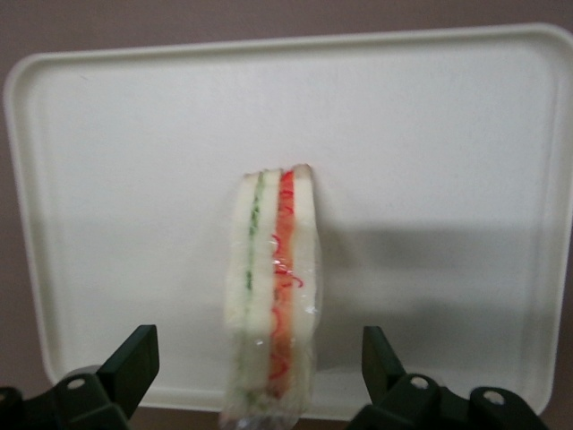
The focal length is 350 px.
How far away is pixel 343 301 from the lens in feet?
0.826

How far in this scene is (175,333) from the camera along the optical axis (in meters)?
0.272

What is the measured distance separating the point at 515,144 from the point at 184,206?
227 mm

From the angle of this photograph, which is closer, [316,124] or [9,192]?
[316,124]

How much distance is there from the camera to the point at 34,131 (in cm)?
25.7

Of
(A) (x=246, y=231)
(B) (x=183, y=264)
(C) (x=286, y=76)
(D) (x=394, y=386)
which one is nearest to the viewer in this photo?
(D) (x=394, y=386)

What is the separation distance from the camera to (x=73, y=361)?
0.287 m

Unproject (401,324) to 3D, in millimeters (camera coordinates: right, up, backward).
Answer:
(81, -76, -250)

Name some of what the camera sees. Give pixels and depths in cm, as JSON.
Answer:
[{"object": "tray", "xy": [430, 134], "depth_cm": 22.6}]

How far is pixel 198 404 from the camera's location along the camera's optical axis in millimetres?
277

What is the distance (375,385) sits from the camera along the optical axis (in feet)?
0.408

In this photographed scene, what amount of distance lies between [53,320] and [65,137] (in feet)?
0.484

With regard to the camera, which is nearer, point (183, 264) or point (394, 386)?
point (394, 386)

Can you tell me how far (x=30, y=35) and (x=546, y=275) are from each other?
39.6 centimetres

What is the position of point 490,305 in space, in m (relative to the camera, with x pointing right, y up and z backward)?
(0.140, -0.060, -0.240)

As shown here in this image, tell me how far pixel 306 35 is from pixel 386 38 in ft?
0.166

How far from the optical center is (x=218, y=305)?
0.866 ft

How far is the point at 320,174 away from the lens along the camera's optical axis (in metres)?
0.239
